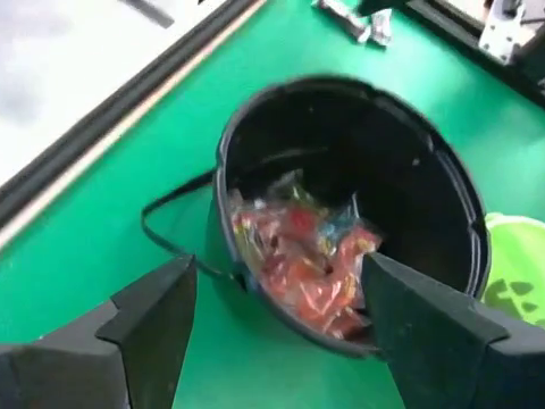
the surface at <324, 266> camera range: 10.7 in.
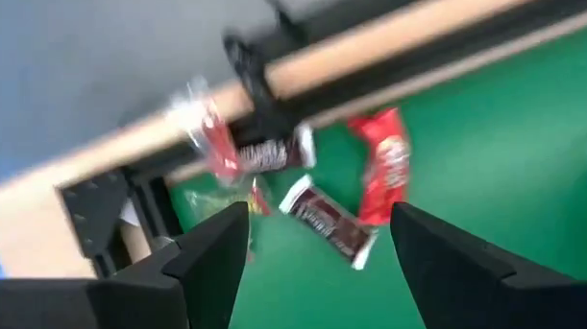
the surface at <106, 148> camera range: 9.9 in.
